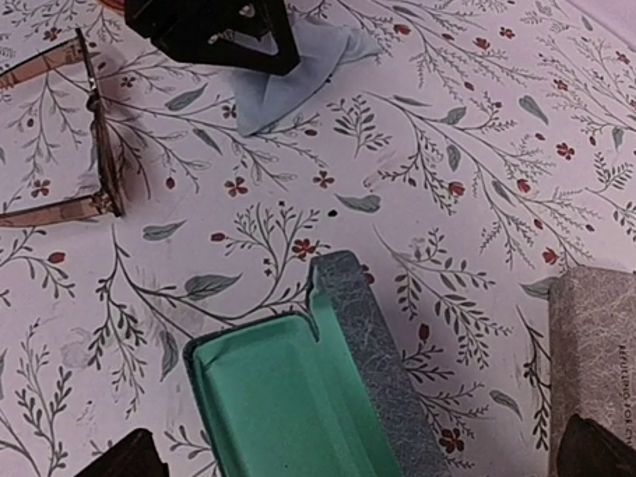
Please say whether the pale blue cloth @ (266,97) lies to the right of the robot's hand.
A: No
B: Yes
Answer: A
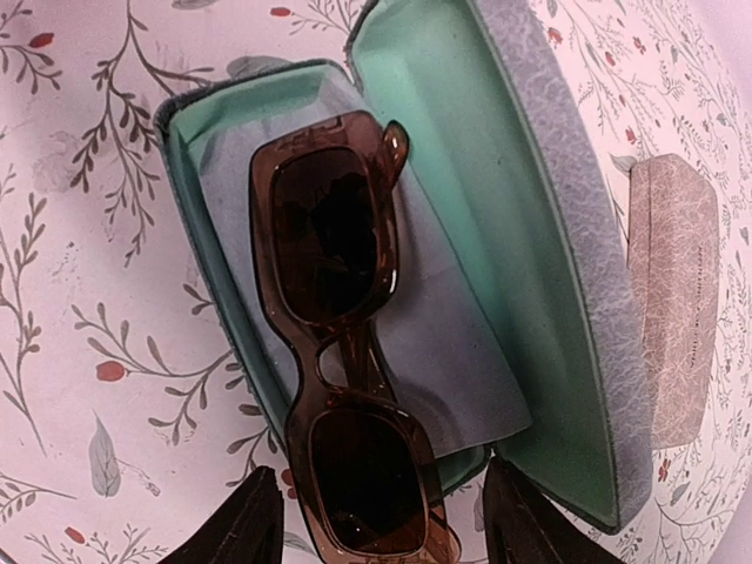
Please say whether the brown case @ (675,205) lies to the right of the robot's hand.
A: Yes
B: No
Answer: A
